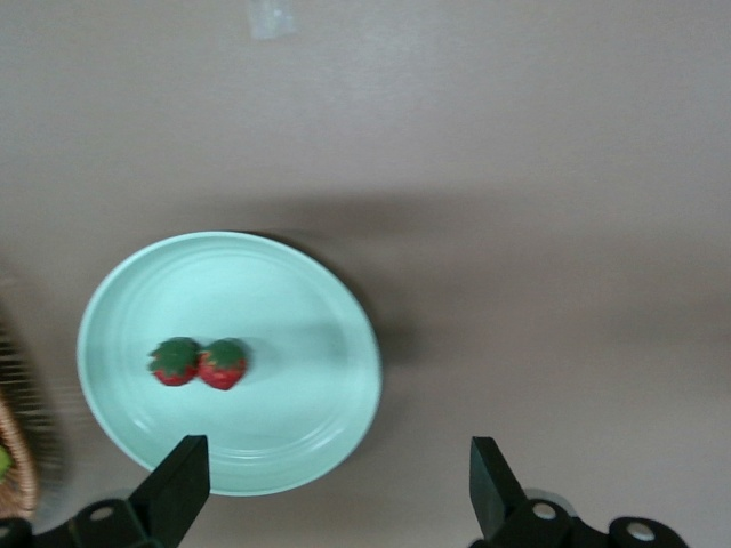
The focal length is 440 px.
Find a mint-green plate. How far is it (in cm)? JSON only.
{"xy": [286, 298], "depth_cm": 30.0}
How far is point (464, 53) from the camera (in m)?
0.26
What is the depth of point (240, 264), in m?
0.29
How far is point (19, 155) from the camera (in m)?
0.27
